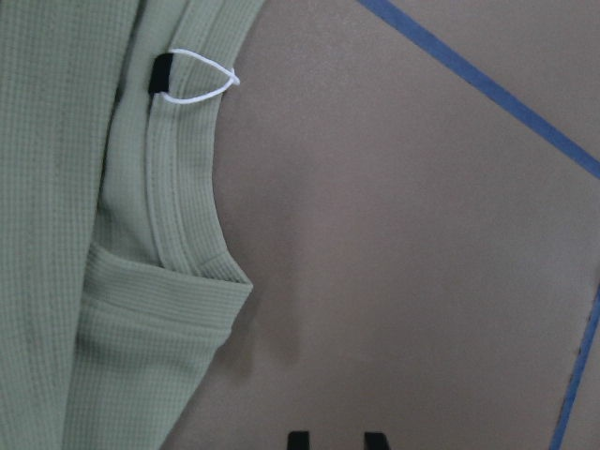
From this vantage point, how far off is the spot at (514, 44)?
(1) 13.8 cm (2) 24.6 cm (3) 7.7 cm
(2) 24.6 cm

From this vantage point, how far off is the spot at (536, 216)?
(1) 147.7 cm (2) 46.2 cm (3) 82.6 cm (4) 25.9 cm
(4) 25.9 cm

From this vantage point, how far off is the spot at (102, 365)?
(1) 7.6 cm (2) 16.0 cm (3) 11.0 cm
(2) 16.0 cm

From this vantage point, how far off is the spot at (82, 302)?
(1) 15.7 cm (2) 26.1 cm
(1) 15.7 cm

